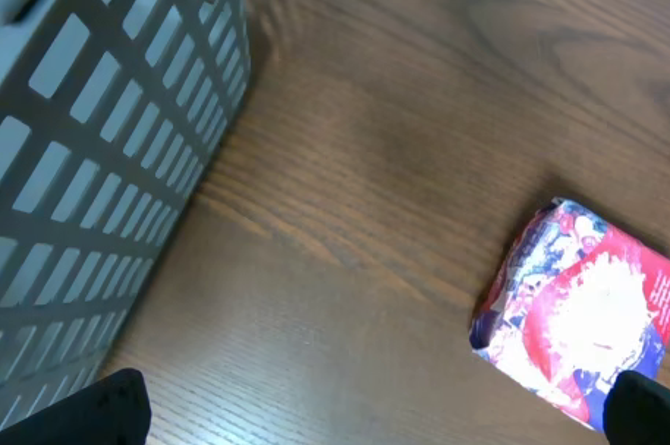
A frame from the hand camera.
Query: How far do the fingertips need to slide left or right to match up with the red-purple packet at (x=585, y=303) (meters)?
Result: 0.143 right
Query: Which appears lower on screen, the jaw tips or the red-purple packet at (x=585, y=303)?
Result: the jaw tips
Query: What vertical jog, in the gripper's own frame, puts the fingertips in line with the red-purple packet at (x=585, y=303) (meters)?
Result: 0.115 down
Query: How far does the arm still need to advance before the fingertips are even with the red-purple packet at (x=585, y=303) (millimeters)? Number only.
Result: 197
